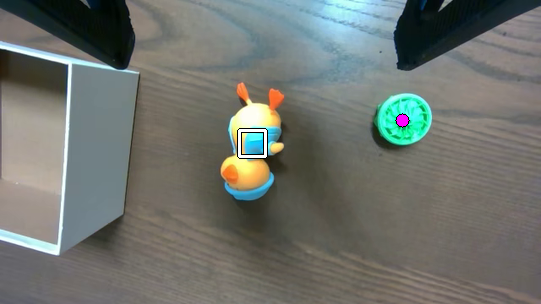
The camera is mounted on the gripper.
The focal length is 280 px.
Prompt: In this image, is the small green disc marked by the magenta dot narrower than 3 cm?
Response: No

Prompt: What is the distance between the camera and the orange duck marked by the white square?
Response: 27.1 cm

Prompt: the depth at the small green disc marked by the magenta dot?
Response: 27.6 cm

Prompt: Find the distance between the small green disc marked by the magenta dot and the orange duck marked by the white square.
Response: 15.2 cm

